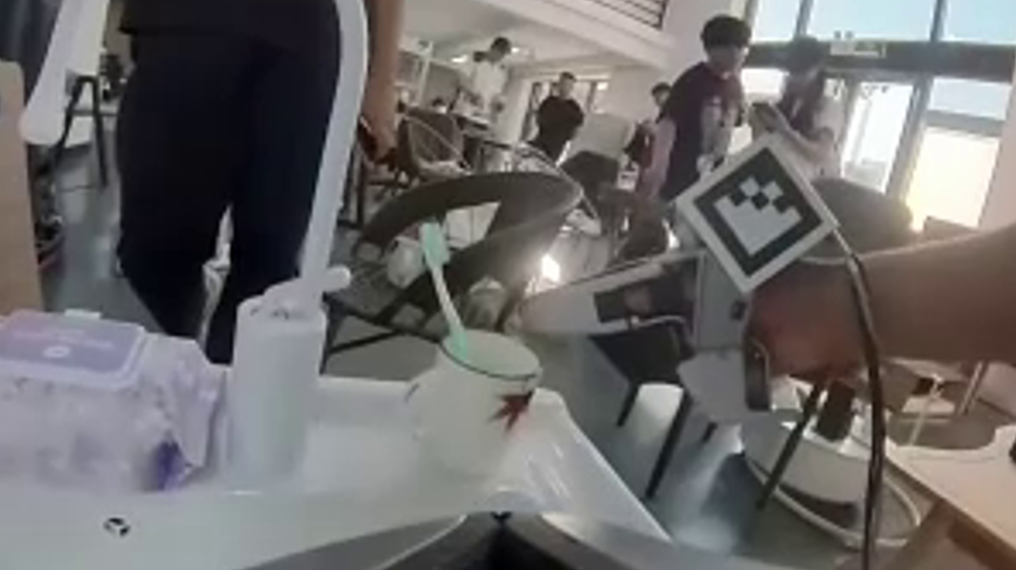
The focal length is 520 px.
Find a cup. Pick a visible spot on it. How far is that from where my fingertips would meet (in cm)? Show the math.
Where the fingertips would meet: at (541, 508), depth ≈ 11.0 cm
Cup: at (465, 403), depth ≈ 34.6 cm
Ahead = object depth - fingertip depth = 34.6 - 11.0 = 23.6 cm
Right of the fingertips ≈ -3.6 cm
Down from the fingertips ≈ 3.7 cm
Total distance = √(ahead² + right² + down²) = √(23.6² + (-3.6)² + 3.7²) = 24.2 cm
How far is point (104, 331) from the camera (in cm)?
27.9
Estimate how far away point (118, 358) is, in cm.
26.3
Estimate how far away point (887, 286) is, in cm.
25.1
